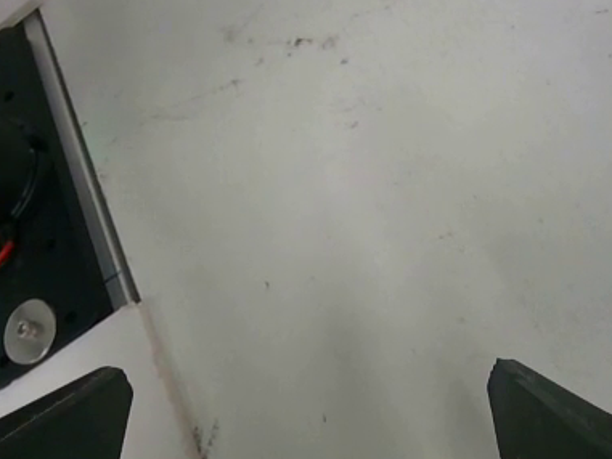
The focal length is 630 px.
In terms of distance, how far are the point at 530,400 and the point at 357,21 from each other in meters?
0.21

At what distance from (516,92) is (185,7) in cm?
17.5

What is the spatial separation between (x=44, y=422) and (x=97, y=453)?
2.5cm

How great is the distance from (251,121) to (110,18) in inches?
4.77

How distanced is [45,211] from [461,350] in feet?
0.68

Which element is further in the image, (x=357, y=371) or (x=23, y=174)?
(x=23, y=174)

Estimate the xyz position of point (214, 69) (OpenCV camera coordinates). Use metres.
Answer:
(-0.042, -0.074, 0.304)

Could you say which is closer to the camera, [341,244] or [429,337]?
[429,337]

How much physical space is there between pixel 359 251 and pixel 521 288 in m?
0.06

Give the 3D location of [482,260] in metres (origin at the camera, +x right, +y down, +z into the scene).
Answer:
(0.062, 0.011, 0.219)

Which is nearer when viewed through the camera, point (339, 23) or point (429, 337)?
point (429, 337)

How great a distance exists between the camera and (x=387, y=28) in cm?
27.2

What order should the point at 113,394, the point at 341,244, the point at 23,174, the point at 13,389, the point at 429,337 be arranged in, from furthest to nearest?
the point at 23,174, the point at 13,389, the point at 341,244, the point at 429,337, the point at 113,394

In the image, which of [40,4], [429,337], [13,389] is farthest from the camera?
[40,4]

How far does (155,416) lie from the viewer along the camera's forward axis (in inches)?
9.76

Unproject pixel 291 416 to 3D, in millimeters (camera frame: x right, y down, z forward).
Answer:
(-5, 69, 228)

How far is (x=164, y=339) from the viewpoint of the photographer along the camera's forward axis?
0.862ft

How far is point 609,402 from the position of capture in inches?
7.34

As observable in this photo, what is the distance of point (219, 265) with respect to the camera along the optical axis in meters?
0.27

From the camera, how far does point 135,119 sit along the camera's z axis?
31.5 centimetres

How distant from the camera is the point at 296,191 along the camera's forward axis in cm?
26.2

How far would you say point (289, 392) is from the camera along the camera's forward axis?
231 millimetres

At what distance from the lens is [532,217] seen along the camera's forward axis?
0.22 metres
